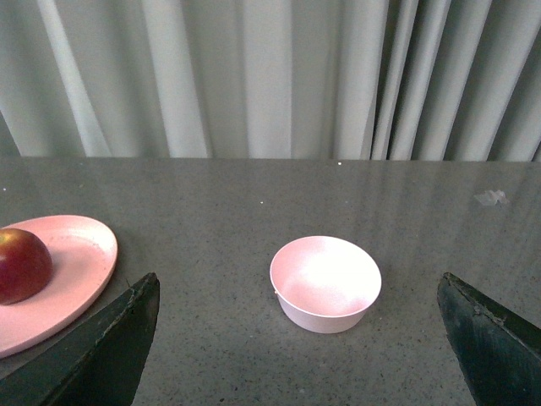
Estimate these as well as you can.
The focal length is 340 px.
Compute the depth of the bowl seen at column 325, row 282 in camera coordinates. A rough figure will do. 43 centimeters
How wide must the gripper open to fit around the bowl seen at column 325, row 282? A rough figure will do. 12 centimeters
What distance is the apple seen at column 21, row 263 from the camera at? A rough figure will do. 37 centimeters
